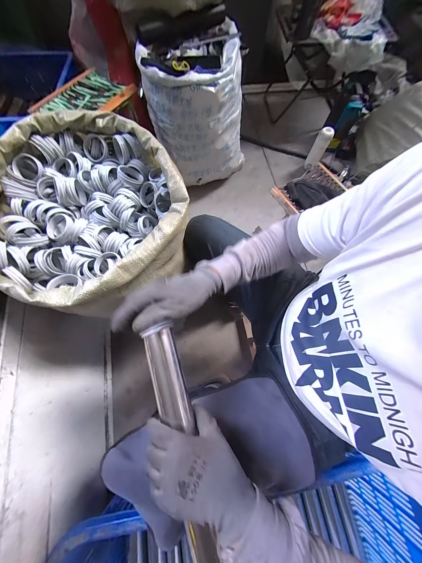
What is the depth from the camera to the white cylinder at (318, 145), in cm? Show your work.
Edge pixels: (329, 127), (305, 169)
Real span across the view ≈ 27.0 cm
Apparent span = √((329 - 305)² + (169 - 127)²) = 48 px
Focal length ≈ 190 px
Distance = focal length × real span / apparent span = 190 × 27.0 / 48 = 106.9 cm
